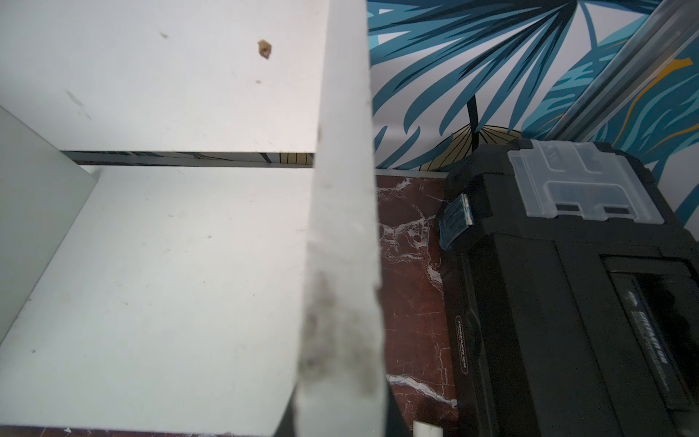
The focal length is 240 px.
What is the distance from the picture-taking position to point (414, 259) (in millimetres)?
418

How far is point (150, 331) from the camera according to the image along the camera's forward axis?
12.3cm

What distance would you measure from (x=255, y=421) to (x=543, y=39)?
46.5 cm

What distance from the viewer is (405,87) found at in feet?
1.242

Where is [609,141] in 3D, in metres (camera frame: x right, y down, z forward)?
(0.385, -0.100, 0.353)

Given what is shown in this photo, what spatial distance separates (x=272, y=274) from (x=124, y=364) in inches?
3.05

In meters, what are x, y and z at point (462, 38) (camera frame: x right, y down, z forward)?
(0.156, -0.216, 0.319)

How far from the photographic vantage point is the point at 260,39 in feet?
0.290

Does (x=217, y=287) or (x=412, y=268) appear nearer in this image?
(x=217, y=287)

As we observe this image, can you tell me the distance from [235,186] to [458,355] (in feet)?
1.085

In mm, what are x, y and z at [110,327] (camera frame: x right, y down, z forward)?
(-119, 53, 124)

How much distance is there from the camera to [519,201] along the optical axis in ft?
0.837

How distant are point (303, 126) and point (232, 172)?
0.238 ft

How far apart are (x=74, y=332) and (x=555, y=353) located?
31.7 centimetres

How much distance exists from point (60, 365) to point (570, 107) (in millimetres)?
598

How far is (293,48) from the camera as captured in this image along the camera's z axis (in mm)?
90

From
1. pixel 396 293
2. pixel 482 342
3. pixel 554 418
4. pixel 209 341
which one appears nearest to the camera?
pixel 209 341

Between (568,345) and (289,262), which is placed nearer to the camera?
(289,262)

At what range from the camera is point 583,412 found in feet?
0.577

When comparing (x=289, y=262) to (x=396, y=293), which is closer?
(x=289, y=262)

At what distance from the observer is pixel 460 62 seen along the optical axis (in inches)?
13.52

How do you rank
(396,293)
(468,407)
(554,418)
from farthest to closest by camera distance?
1. (396,293)
2. (468,407)
3. (554,418)

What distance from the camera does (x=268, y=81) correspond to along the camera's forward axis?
0.332ft
